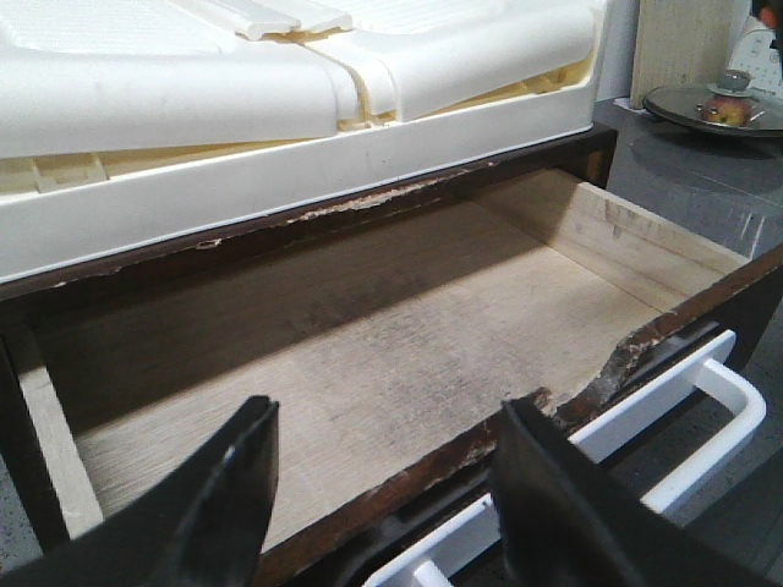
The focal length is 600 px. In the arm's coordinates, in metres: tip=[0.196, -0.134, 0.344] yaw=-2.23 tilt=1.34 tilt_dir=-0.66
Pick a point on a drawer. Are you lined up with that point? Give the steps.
Drawer: at (389, 330)
Going straight down, the gripper lands: below the picture
Offset right in the picture ≈ 0.004 m
Offset up in the picture ≈ 0.181 m
Picture right, in the arm's axes = (cos(yaw), sin(yaw)) = (cos(-2.23), sin(-2.23)) = (-0.612, -0.790)
Picture up, in the arm's axes = (-sin(yaw), cos(yaw)) = (0.790, -0.612)
Move = offset right × picture right + offset up × picture up = 0.004 × (-0.612, -0.790) + 0.181 × (0.790, -0.612) = (0.141, -0.114) m
New position = tip + move = (0.196, -0.134) + (0.141, -0.114) = (0.337, -0.248) m
Length of the move = √(0.141² + (-0.114)²) = 0.181 m
Lined up (within 0.02 m)? 0.181 ≥ 0.02, so no
